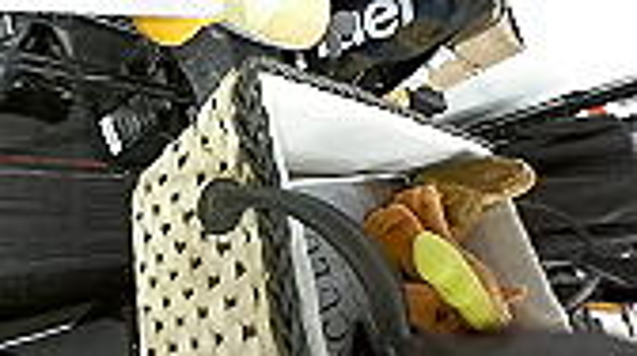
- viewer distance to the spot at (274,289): 144 millimetres.
